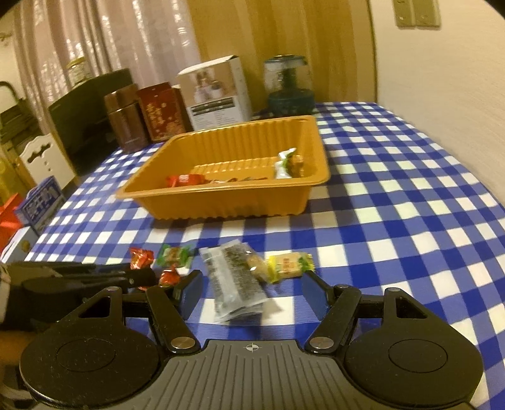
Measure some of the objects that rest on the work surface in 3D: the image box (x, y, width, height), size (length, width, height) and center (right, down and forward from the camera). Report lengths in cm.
- clear plastic packet: [241, 243, 37, 41]; [4.9, 1.8, 1.8]; [0.2, 5.8, 21.9] cm

